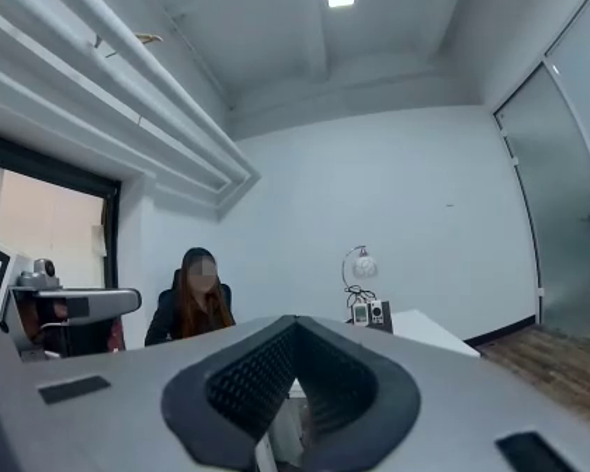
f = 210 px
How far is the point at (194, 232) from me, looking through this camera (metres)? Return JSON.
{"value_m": 1.803}

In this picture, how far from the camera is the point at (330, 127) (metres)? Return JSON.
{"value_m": 2.017}

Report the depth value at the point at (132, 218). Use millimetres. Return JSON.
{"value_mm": 1193}

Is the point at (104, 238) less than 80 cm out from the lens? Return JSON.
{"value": false}

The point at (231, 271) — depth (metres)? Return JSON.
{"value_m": 2.114}

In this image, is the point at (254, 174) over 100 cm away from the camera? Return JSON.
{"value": true}

